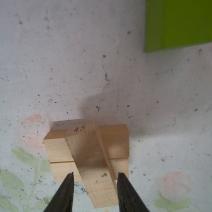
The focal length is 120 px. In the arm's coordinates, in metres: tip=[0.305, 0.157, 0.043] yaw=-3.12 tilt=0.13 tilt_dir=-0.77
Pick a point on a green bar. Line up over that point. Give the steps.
Green bar: pixel (184, 24)
Going straight down, the gripper lands at: (94, 177)
Error right in the image ~ 0.045 m
Error up in the image ~ 0.098 m
Image right, in the arm's axes = (cos(yaw), sin(yaw)) = (cos(-3.12), sin(-3.12)) = (-1.000, -0.022)
Image up, in the arm's axes = (-sin(yaw), cos(yaw)) = (0.022, -1.000)
Move = error right * image right + error up * image up = 0.045 * (-1.000, -0.022) + 0.098 * (0.022, -1.000) = (-0.043, -0.099) m
Goal = tip + move = (0.305, 0.157) + (-0.043, -0.099) = (0.262, 0.058) m
Distance to move = sqrt((-0.043)**2 + (-0.099)**2) = 0.108 m
Already lined up (within 0.02 m)? 0.108 >= 0.02, so no
